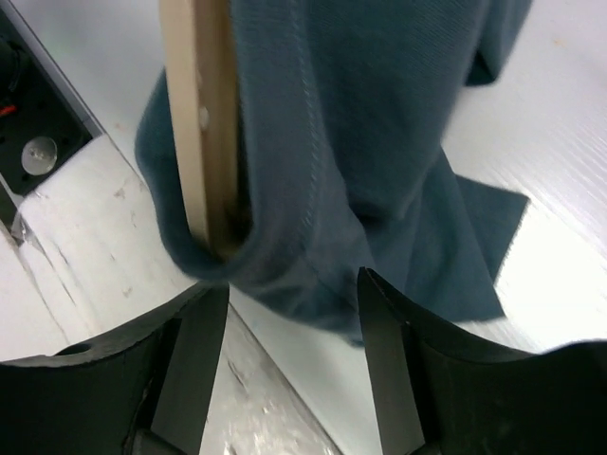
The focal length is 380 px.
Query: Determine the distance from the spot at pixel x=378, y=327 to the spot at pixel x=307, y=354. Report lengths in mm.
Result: around 124 mm
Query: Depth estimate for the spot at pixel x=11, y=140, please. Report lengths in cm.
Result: around 28.7 cm
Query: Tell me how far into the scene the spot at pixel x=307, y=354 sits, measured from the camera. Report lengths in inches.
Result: around 8.8 in
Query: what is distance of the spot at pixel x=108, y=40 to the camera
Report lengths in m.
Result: around 0.290 m
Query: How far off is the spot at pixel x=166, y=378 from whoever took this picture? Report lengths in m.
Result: around 0.085 m
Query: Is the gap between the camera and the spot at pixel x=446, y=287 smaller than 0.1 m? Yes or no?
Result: no
